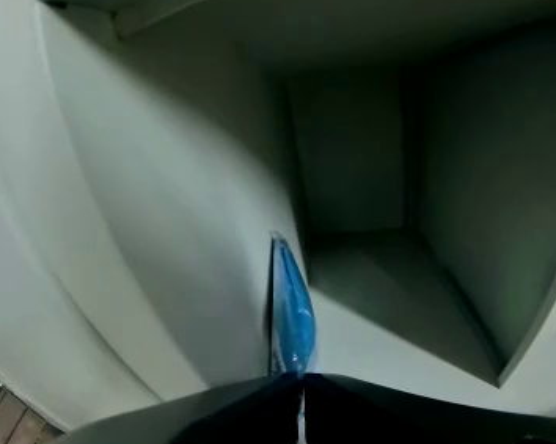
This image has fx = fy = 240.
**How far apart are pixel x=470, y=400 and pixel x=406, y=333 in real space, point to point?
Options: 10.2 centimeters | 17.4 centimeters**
10.2 centimeters

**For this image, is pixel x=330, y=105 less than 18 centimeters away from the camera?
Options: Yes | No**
No

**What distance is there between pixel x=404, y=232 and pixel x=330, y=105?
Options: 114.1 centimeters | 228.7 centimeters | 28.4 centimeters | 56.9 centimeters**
28.4 centimeters

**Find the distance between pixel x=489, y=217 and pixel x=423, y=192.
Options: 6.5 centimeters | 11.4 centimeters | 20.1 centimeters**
20.1 centimeters

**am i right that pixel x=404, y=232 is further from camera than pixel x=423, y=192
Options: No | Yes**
Yes

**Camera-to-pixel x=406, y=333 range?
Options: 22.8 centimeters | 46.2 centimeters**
22.8 centimeters

